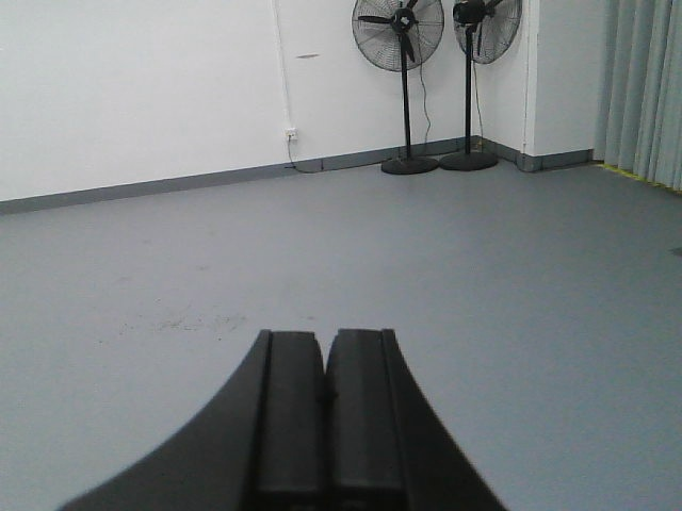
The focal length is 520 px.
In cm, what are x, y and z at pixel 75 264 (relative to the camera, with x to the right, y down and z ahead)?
(-125.5, 15.0, 260.6)

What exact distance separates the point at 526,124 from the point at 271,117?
165.4 cm

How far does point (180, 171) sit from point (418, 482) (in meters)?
3.744

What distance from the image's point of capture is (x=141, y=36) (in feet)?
10.858

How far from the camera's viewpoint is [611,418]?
1.321 metres

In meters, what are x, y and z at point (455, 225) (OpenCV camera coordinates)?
(0.618, -0.043, 2.607)

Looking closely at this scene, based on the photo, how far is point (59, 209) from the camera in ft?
11.636

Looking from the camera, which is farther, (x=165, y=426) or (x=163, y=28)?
(x=163, y=28)

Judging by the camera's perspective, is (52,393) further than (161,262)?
No

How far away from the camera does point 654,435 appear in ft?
4.125

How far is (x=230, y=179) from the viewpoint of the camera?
12.178 feet

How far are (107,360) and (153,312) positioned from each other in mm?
314

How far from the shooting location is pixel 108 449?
4.549 ft

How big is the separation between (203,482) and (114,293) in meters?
2.365

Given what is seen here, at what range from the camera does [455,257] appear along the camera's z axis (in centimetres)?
226.6

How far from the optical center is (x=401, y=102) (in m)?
3.711

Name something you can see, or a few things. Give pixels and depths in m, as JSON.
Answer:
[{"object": "plain grey floor", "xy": [512, 277], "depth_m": 2.050}]

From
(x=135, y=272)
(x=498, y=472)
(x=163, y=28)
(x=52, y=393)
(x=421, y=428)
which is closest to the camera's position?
(x=421, y=428)
